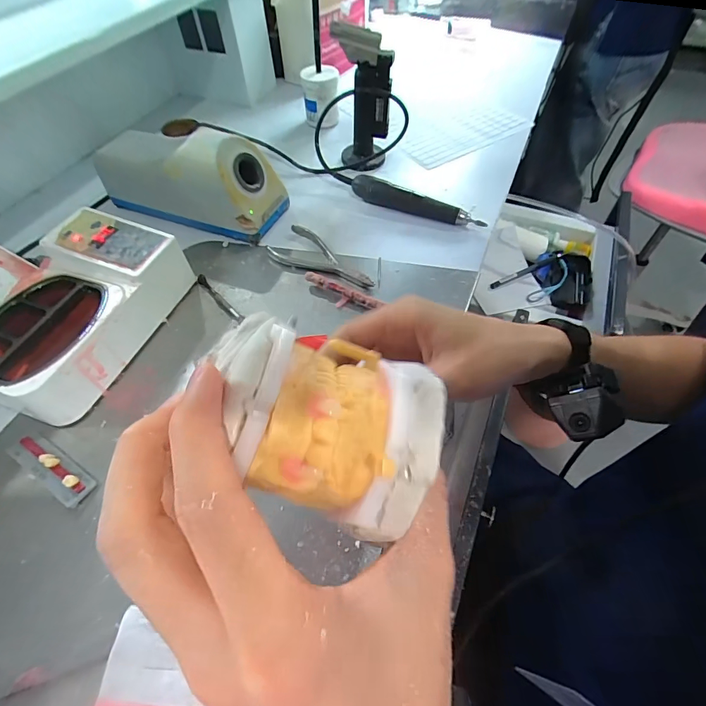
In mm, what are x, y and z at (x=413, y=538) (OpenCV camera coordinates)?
(22, 67, 141)

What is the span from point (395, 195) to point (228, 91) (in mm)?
427

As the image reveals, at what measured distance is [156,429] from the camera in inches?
4.69

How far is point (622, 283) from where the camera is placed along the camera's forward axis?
57.6 centimetres

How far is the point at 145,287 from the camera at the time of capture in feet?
1.19

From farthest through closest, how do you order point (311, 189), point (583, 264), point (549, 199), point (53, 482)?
1. point (549, 199)
2. point (583, 264)
3. point (311, 189)
4. point (53, 482)

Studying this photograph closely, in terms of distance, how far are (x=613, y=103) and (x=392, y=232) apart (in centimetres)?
103.7

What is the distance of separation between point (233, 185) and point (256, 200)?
1.24 inches

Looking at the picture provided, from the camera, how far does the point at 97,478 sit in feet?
0.98

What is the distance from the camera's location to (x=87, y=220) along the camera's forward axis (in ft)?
1.26

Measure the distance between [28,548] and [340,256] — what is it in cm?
36.7

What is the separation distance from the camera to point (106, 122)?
0.74 m

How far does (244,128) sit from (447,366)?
2.395 feet

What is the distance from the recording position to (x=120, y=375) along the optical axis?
358 mm

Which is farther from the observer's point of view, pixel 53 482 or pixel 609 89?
pixel 609 89

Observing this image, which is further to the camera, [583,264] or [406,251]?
[583,264]

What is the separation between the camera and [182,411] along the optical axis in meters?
0.11

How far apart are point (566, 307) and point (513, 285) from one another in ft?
0.27

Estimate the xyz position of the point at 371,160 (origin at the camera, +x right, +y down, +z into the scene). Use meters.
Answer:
(0.026, -0.267, 0.543)

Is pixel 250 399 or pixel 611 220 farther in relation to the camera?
pixel 611 220

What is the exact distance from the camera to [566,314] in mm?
579

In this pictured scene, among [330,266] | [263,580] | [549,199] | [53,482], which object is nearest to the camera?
[263,580]

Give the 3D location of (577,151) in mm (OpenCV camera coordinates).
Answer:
(696, -624, 1216)
